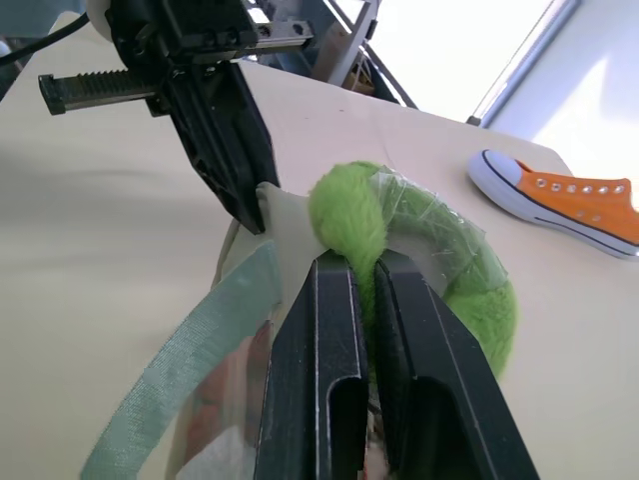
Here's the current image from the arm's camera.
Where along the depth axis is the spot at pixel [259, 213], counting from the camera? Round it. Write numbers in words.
sixteen centimetres
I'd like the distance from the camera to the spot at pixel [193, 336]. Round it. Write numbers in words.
fourteen centimetres
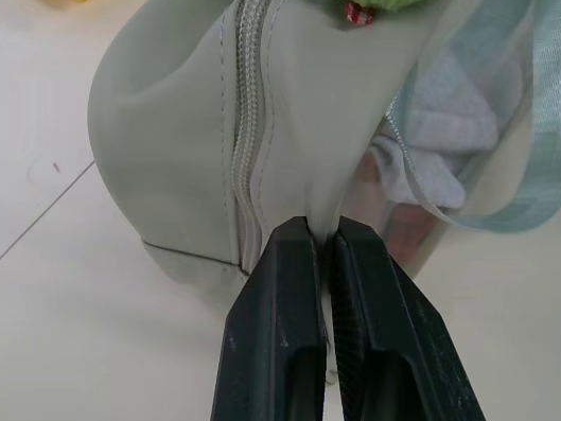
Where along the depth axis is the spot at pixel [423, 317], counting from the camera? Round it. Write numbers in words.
seven centimetres
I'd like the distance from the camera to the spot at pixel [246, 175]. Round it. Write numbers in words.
eleven centimetres
